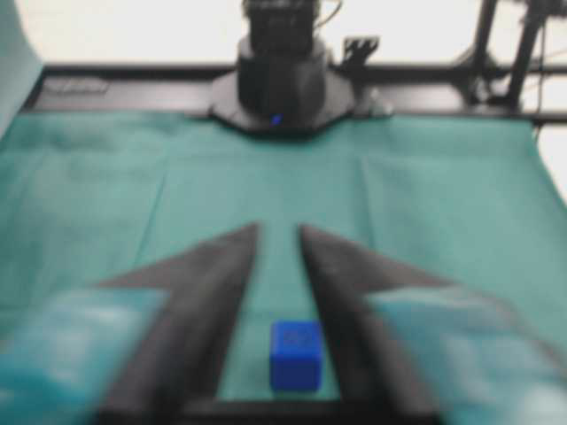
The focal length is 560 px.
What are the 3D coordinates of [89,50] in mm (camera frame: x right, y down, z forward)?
(-357, -307, 1085)

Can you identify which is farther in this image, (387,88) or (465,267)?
(387,88)

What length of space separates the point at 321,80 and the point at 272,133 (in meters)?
0.101

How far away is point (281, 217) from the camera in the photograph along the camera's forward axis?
0.611 meters

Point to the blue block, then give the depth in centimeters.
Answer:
(296, 354), 41.3 centimeters

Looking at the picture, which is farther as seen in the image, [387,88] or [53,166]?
[387,88]

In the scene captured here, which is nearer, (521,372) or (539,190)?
(521,372)

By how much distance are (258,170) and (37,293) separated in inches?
23.05

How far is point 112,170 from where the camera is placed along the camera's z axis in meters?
0.681

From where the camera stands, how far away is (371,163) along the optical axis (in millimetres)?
693

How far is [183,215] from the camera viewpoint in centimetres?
61.2

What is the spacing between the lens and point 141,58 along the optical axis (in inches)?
37.45

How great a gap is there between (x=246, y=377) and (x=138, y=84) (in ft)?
1.892

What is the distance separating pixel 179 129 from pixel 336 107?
21.4 centimetres

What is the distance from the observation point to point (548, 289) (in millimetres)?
102

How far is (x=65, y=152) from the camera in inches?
28.08

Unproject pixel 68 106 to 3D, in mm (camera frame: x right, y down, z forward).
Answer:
(-300, -150, 822)

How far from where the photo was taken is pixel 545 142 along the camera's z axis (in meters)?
0.738
